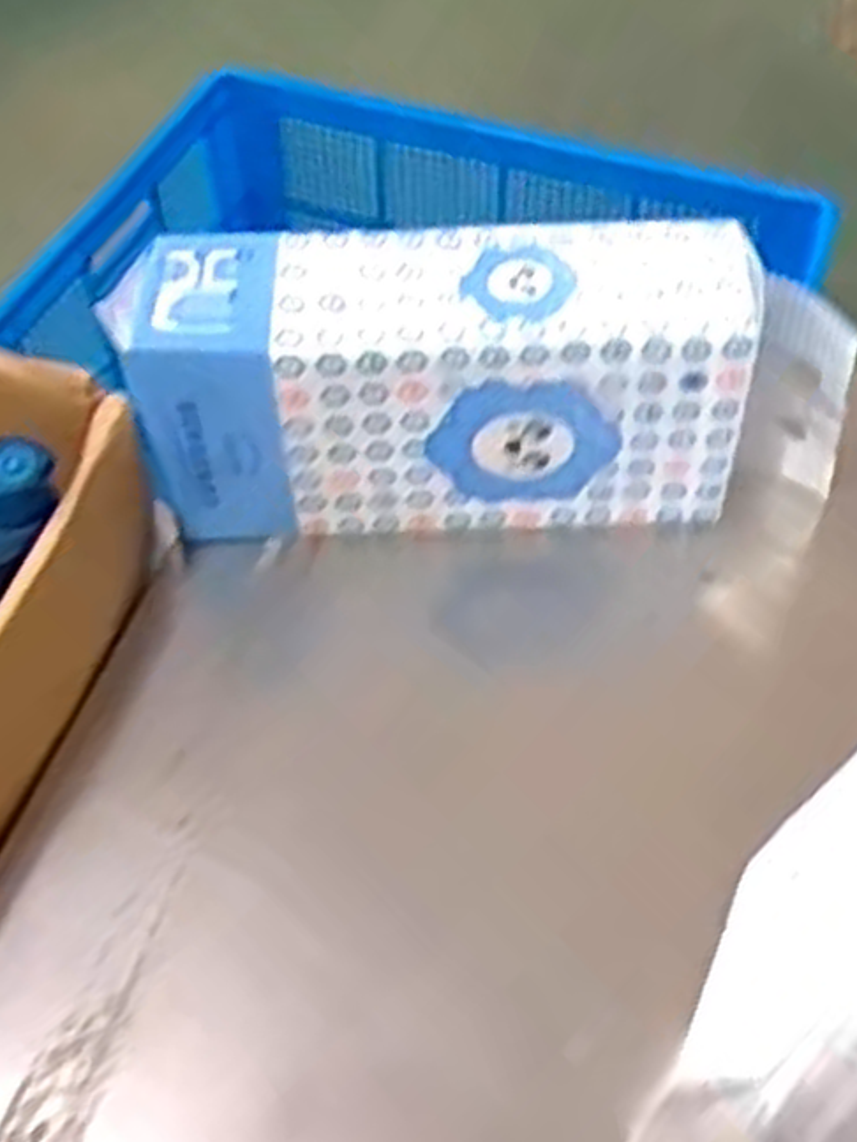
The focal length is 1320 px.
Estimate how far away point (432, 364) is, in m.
0.69
